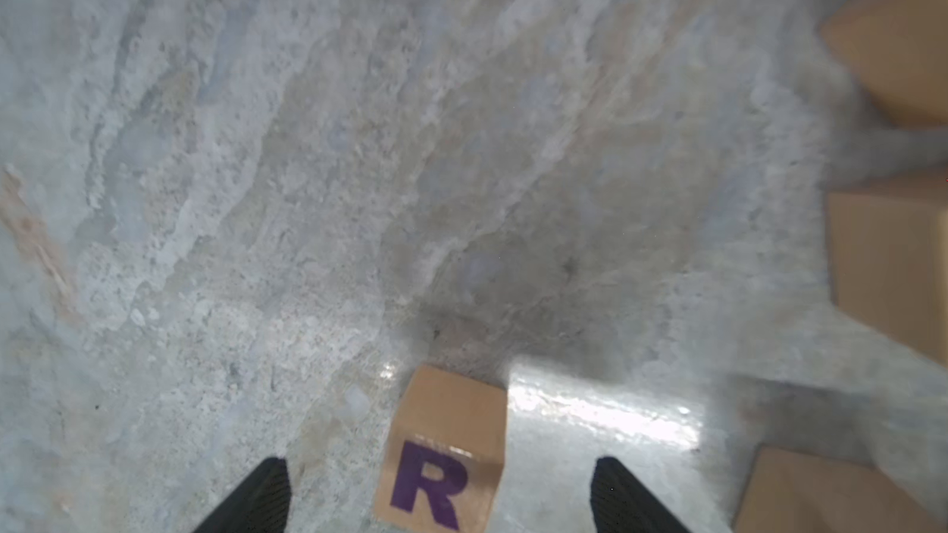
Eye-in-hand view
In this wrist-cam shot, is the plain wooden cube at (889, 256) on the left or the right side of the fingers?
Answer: Right!
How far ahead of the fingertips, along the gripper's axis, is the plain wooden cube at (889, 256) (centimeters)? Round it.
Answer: 1 centimeter along the approach axis.
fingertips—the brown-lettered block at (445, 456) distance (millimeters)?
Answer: Something like 4 millimeters.
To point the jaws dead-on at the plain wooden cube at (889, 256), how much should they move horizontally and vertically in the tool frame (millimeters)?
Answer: Move the gripper 91 millimeters to the right and 50 millimeters up.
